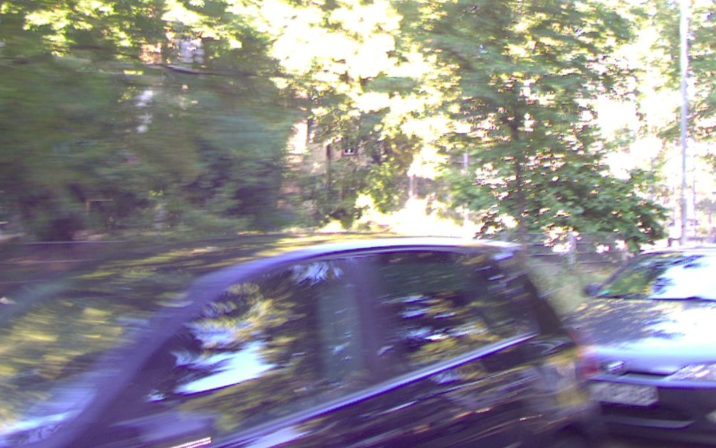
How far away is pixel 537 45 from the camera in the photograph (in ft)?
38.4

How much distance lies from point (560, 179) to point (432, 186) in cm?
1495

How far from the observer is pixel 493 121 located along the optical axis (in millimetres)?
10644

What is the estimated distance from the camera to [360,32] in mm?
5349

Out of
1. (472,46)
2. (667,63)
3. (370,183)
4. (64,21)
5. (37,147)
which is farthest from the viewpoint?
(370,183)

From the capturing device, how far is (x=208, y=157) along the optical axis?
9828 mm

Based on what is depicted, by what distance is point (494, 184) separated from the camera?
18841 mm

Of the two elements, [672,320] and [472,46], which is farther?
[472,46]

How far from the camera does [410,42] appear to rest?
1163 centimetres

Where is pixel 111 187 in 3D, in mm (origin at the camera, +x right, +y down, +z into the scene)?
(-3077, -437, 9160)

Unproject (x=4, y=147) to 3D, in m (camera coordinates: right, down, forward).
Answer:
(-3.33, -0.70, 6.79)

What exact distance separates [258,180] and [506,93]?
3.83 metres

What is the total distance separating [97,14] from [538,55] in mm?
6652

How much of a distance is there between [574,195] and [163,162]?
15.4 m

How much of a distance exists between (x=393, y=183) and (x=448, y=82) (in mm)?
23208

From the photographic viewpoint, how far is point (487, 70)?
401 inches

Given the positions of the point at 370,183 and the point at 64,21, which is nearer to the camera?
the point at 64,21

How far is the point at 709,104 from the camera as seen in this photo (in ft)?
60.7

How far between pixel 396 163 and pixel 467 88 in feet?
62.8

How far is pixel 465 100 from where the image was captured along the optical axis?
10.5m

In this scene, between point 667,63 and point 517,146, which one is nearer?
point 517,146

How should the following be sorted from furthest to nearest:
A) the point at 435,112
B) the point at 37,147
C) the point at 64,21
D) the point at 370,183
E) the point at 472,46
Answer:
the point at 370,183 → the point at 435,112 → the point at 472,46 → the point at 37,147 → the point at 64,21

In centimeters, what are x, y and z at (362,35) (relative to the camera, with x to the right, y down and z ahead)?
(3, -129, 543)
